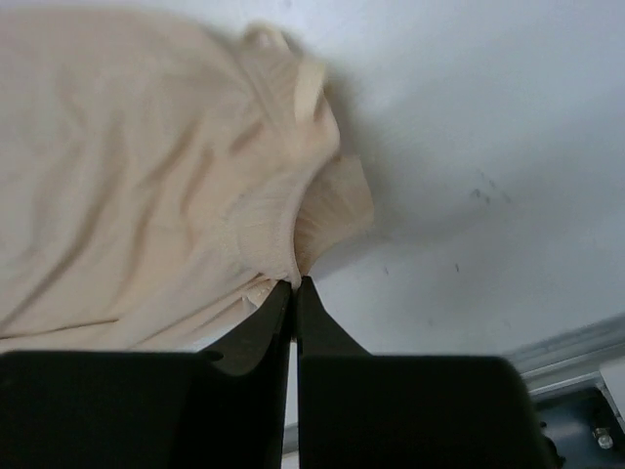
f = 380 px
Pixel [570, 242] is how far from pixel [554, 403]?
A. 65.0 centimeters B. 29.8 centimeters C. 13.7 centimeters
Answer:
C
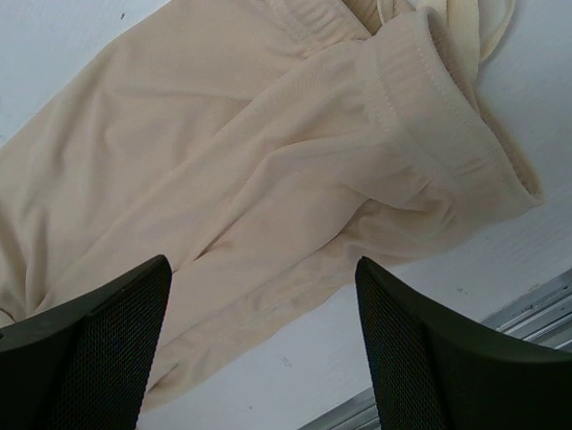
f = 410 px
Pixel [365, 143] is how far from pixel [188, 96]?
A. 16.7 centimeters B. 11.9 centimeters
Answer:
B
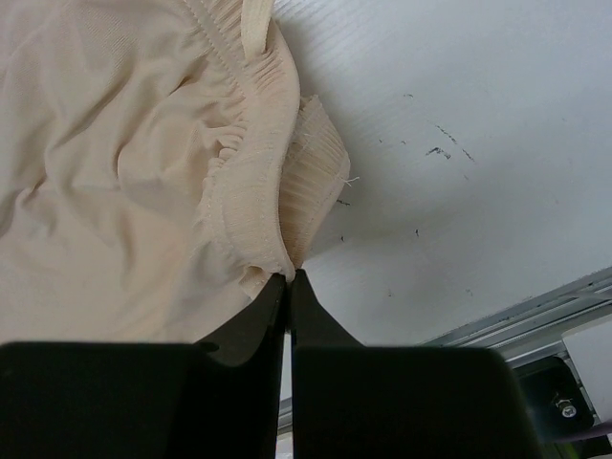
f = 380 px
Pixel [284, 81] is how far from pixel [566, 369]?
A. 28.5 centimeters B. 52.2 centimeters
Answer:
A
